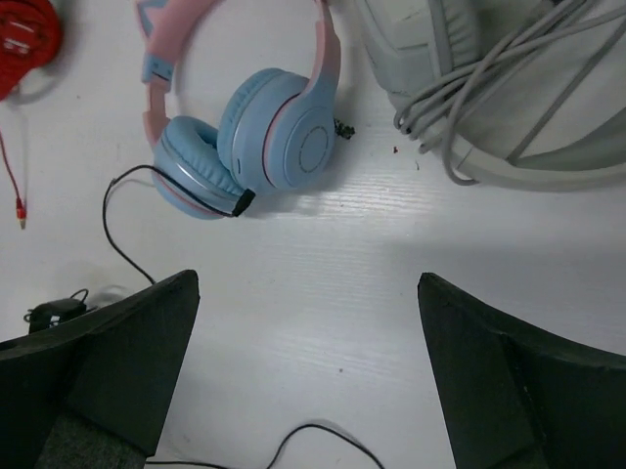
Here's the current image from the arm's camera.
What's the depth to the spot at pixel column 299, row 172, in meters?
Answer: About 0.262 meters from the camera.
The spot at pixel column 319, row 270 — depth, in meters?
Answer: The depth is 0.315 meters.
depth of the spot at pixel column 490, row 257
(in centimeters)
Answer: Looks like 26.4 centimeters.
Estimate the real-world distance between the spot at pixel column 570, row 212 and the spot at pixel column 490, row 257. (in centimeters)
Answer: ~5.6 centimeters
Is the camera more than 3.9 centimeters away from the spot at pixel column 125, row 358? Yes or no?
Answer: Yes
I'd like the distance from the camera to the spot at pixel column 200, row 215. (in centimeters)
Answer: Its depth is about 28.1 centimeters.
